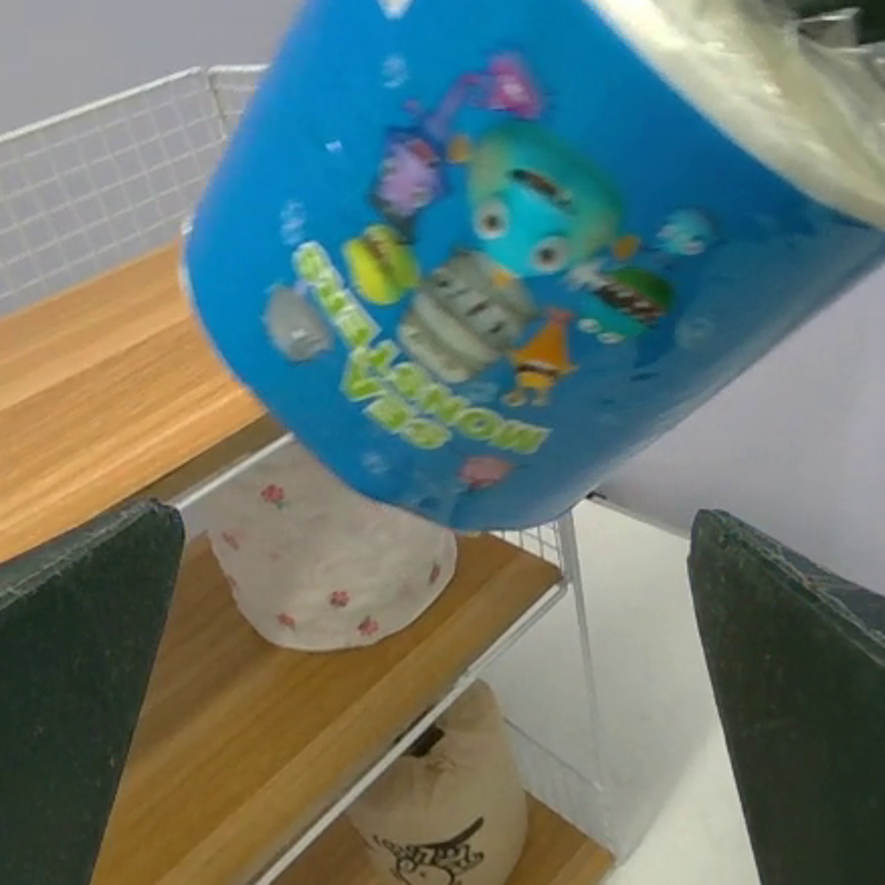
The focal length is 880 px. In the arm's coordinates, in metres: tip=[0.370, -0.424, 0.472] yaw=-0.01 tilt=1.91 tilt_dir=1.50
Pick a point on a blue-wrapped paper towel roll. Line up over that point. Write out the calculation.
Blue-wrapped paper towel roll: at (562, 180)
Going straight down, the gripper lands at: (465, 672)
Error right in the image ≈ 0.029 m
Error up in the image ≈ -0.002 m
Image right, in the arm's axes = (cos(yaw), sin(yaw)) = (cos(-0.01), sin(-0.01)) = (1.000, -0.010)
Image up, in the arm's axes = (-sin(yaw), cos(yaw)) = (0.010, 1.000)
Move = error right * image right + error up * image up = 0.029 * (1.000, -0.010) + (-0.002) * (0.010, 1.000) = (0.029, -0.002) m
New position = tip + move = (0.370, -0.424) + (0.029, -0.002) = (0.399, -0.426) m
Distance to move = sqrt(0.029^2 + (-0.002)^2) = 0.029 m
Already lined up (within 0.02 m)? 0.029 >= 0.02, so no
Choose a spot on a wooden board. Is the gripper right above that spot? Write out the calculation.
Wooden board: at (271, 722)
Going straight down, the gripper lands at: (465, 672)
Error right in the image ≈ -0.113 m
Error up in the image ≈ 0.135 m, after correcting for the viewing angle (in raw pixels, the point is below the landing spot)
Image right, in the arm's axes = (cos(yaw), sin(yaw)) = (cos(-0.01), sin(-0.01)) = (1.000, -0.010)
Image up, in the arm's axes = (-sin(yaw), cos(yaw)) = (0.010, 1.000)
Move = error right * image right + error up * image up = -0.113 * (1.000, -0.010) + 0.135 * (0.010, 1.000) = (-0.112, 0.136) m
New position = tip + move = (0.370, -0.424) + (-0.112, 0.136) = (0.258, -0.288) m
Distance to move = sqrt((-0.112)^2 + 0.136^2) = 0.176 m
Lined up (within 0.02 m)? 0.176 >= 0.02, so no
